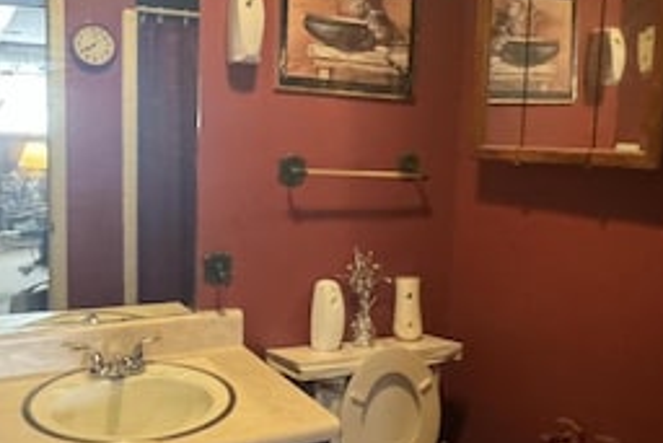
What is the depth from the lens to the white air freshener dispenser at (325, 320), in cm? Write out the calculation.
Edge pixels: (327, 278), (327, 353)
Physical span parallel to the image plane ≈ 23.1 cm
Span in pixels = 353 − 278 = 75 px
Focal length ≈ 640 px
Depth = focal length × physical span ÷ span in pixels = 640 × 23.1 ÷ 75 = 197.1 cm
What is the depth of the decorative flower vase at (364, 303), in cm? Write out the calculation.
Edge pixels: (370, 251), (353, 344)
Physical span parallel to the image plane ≈ 31.2 cm
Span in pixels = √((370 − 353)² + (344 − 251)²) = 95 px
Depth = focal length × physical span ÷ span in pixels = 640 × 31.2 ÷ 95 = 210.2 cm
